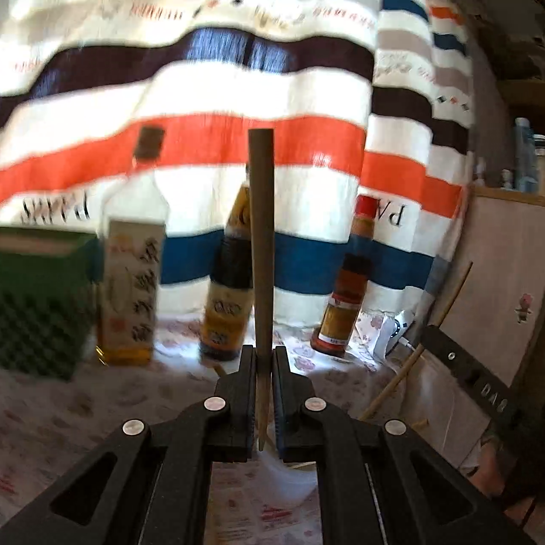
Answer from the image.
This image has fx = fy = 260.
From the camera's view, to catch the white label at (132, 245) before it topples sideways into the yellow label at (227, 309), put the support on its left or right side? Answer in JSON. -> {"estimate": "right"}
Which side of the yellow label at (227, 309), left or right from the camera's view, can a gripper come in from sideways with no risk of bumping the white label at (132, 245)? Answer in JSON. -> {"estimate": "right"}
